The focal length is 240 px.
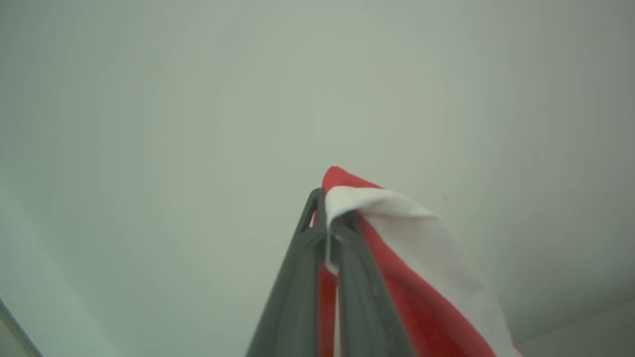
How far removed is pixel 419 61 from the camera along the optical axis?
0.444m

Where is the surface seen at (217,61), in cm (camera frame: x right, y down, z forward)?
(-20.1, -22.6, 49.3)

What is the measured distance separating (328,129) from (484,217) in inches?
13.33

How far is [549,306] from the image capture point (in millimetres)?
450

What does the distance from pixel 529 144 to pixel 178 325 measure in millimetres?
844

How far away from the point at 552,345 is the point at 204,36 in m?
0.947

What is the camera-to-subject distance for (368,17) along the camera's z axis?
45.0cm

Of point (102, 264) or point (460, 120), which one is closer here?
point (460, 120)

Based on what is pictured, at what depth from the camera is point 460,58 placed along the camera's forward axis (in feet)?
1.418

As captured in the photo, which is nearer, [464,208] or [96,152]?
[464,208]

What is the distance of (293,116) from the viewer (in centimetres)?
48.7

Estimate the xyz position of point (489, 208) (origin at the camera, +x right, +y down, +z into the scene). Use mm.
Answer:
(325, 69, 447)

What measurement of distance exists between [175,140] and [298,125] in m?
0.270

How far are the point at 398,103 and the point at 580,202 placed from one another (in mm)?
377

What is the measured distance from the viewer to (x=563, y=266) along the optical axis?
1.436 ft

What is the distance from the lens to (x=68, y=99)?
1.639ft

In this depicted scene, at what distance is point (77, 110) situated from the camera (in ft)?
1.705

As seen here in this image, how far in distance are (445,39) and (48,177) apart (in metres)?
0.887

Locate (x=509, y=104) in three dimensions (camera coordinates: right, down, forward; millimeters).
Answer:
(346, -121, 425)

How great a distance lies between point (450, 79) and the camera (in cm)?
43.8
